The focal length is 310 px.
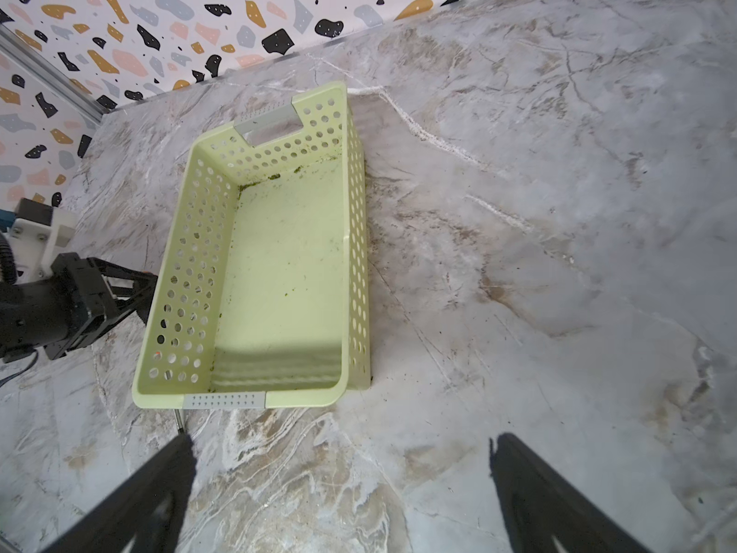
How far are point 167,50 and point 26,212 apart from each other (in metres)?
0.444

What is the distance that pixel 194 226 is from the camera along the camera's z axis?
1.135ft

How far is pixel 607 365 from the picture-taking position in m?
0.239

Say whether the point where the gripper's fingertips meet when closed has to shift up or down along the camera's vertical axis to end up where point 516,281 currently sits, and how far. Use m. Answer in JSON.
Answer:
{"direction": "up", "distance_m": 0.045}

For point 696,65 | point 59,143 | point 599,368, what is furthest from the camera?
point 59,143

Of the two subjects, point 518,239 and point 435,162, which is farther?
point 435,162

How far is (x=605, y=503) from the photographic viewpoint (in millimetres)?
214

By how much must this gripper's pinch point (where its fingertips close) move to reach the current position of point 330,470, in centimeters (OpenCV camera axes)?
(-2.5, 10.8, 17.5)

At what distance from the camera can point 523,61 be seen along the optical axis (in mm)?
353

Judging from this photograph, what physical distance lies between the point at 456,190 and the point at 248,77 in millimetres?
438

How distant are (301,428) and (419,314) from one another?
0.149 meters

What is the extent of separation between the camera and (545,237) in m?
0.282

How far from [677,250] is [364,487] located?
11.67 inches

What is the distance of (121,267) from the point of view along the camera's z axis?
0.327m

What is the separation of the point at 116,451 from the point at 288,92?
20.13 inches

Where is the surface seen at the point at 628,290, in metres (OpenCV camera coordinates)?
(0.195, 0.010, 0.251)

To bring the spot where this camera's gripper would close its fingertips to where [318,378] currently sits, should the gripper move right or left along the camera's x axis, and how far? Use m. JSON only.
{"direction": "left", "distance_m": 0.041}

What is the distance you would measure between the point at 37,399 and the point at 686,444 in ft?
2.370

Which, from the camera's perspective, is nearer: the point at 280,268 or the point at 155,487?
the point at 155,487

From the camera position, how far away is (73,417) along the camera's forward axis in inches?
15.18

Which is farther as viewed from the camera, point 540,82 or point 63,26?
point 63,26

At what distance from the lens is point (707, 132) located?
0.895ft

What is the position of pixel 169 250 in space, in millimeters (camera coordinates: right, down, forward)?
(-211, -26, 311)

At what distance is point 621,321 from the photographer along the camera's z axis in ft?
0.805

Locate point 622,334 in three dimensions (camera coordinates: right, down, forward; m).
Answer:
(0.185, 0.039, 0.243)

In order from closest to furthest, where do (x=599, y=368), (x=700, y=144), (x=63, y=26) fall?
(x=599, y=368)
(x=700, y=144)
(x=63, y=26)

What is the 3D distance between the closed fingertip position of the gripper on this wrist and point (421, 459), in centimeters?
18.7
